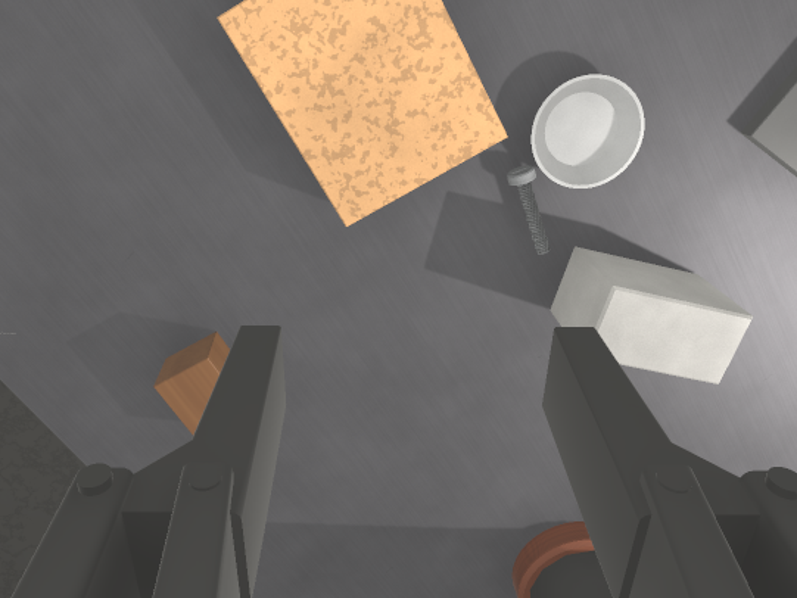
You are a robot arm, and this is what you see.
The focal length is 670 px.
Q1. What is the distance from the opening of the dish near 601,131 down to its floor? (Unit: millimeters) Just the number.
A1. 10

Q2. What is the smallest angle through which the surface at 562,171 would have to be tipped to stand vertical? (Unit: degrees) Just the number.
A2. 41

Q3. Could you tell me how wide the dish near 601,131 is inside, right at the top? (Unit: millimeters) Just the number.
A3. 57

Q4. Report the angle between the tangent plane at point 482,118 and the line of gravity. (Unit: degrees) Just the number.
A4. 90

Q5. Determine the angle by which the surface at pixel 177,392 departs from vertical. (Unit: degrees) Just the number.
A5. 90

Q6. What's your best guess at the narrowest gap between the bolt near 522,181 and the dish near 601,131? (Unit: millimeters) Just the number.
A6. 4

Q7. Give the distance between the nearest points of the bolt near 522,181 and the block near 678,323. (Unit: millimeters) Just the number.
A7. 17

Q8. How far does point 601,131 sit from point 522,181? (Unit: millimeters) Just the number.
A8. 52

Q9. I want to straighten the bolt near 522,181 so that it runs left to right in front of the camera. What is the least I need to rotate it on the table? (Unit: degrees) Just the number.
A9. 71

